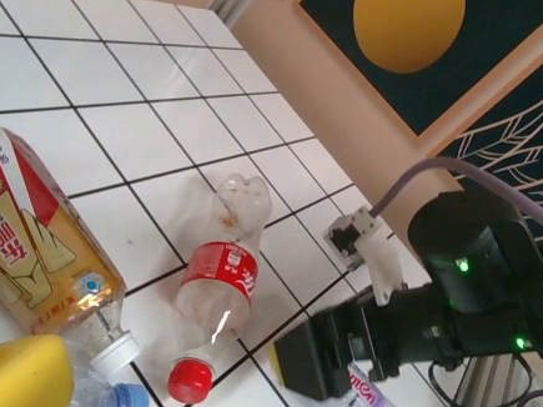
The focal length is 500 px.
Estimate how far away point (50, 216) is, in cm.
31.8
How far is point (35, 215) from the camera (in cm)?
31.3
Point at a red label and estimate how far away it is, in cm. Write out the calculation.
Location: (217, 260)
Edge pixels: (191, 259), (256, 277)
Size in the image = √((256 - 191)² + (277 - 259)²) = 67 px
True size ≈ 5.7 cm
Depth = focal length × true size / size in the image = 500 × 5.7 / 67 = 42.5 cm
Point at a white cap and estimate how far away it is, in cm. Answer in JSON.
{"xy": [124, 350], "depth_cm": 32.1}
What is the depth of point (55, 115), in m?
0.47
